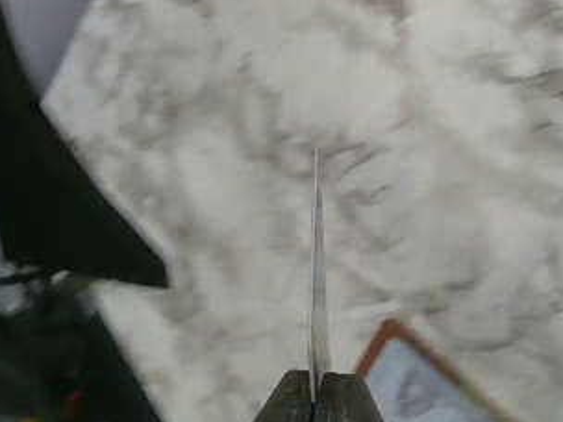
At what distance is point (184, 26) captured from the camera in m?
0.619

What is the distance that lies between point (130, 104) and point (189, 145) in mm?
99

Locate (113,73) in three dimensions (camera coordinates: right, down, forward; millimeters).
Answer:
(-134, -110, 682)

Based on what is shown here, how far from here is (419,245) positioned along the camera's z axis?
1.320 feet

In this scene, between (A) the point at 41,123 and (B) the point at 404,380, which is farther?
(B) the point at 404,380

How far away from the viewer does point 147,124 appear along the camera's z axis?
62.6 centimetres

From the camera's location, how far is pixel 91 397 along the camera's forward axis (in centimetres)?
58.6

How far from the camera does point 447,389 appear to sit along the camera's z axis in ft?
1.172

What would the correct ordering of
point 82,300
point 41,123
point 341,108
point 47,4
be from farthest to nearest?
point 47,4 > point 82,300 > point 341,108 > point 41,123

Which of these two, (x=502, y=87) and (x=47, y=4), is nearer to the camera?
(x=502, y=87)

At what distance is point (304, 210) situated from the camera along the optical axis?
0.472 metres

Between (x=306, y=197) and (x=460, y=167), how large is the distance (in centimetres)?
10.9

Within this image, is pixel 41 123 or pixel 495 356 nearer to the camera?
pixel 41 123

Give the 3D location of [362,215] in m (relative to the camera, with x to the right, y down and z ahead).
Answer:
(0.045, 0.003, 0.437)

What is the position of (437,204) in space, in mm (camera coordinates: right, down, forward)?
(79, -3, 400)

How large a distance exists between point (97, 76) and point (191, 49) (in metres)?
0.133

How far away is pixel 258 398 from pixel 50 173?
216 millimetres

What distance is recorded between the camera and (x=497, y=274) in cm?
36.4

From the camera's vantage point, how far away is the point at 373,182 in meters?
0.437

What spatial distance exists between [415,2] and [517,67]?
86mm

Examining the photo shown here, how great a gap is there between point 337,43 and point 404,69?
61mm

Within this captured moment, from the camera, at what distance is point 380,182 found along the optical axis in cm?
43.3

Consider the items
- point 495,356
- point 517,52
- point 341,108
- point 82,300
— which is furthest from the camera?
point 82,300
